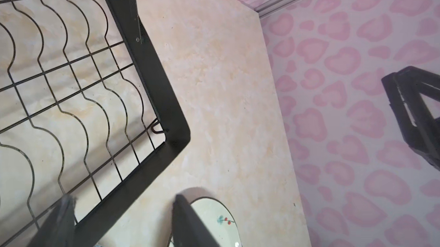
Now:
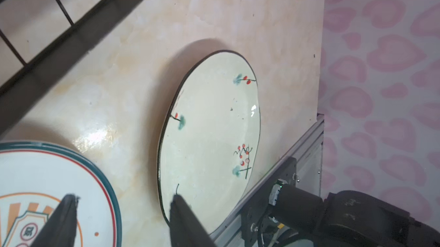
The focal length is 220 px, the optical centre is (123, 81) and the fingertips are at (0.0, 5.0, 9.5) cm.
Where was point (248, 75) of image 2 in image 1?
[227, 217]
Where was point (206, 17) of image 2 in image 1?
[193, 172]
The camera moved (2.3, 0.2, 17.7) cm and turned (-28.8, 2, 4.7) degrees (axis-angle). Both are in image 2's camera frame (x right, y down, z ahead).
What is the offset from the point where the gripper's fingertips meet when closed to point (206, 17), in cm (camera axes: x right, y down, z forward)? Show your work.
Same point in image 1: (193, 172)
Lens distortion: small, but non-square pixels can throw off triangulation
Estimated depth ≈ 24.9 cm
Right of the camera ≈ 9.5 cm
Down from the camera ≈ -6.8 cm
Offset = (right, down, depth) - fingertips = (9.5, -6.8, 24.9) - (0.0, 5.0, 9.5) = (9.5, -11.8, 15.4) cm
Between the fingers? no
